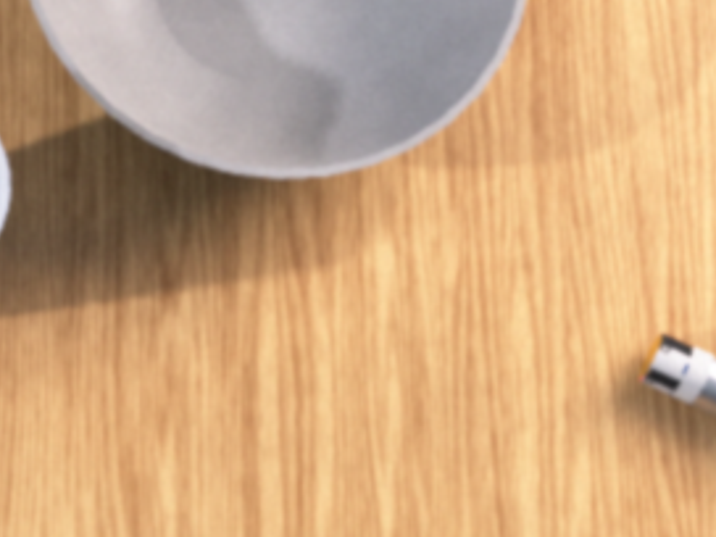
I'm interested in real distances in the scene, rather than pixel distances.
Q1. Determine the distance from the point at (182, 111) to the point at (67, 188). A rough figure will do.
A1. ~0.05 metres

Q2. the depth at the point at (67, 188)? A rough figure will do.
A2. ~0.87 metres

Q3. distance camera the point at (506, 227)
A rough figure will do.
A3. ~0.90 metres

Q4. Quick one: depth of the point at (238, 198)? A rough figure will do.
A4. ~0.88 metres

